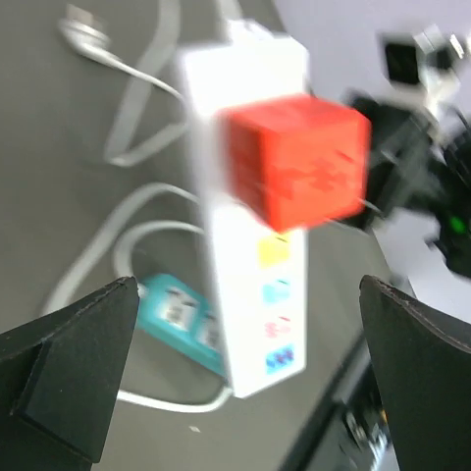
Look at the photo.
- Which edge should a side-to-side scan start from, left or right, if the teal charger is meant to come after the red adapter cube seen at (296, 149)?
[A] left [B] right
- B
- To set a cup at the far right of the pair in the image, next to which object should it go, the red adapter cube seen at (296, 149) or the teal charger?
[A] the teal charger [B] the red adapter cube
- B
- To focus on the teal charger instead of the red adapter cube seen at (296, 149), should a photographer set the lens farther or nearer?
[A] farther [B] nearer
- A
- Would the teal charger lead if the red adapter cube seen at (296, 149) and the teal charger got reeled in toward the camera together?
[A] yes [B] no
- B
